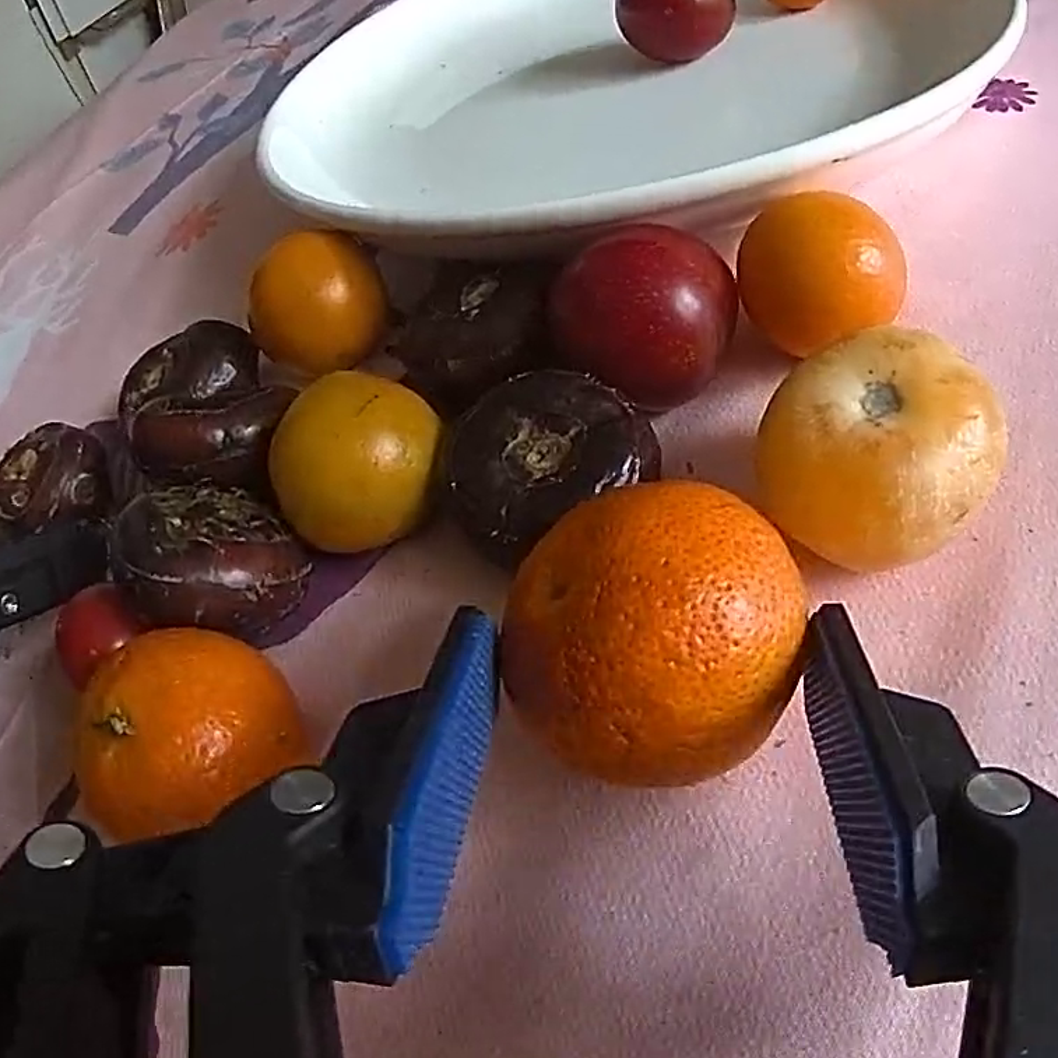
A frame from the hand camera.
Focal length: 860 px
Is the dark red apple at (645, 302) too wide to go between the gripper's fingers at their full opening of 6 cm? Write 1 for yes and 0 for no.
Answer: 0
To reach the dark red apple, which is stationary, would the white plate at (489, 113) move closer to the camera or farther from the camera?
Answer: closer
Moving the dark red apple toward the white plate at (489, 113): up or down, as seen in the picture?
Answer: up
